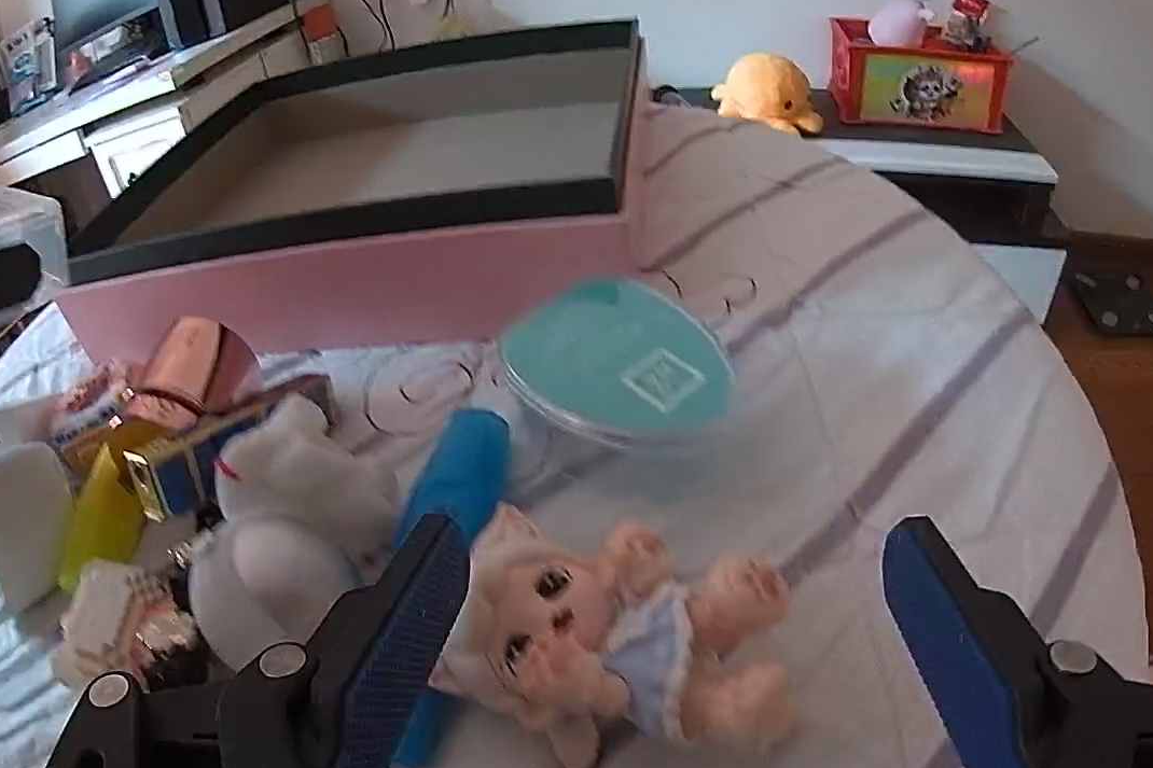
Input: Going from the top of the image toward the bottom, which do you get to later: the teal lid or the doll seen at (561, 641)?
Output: the doll
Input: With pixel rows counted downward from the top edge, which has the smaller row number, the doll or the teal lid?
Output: the teal lid
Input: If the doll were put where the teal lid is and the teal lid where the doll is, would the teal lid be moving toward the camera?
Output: yes
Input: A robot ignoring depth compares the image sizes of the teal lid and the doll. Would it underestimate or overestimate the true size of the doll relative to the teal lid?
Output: overestimate
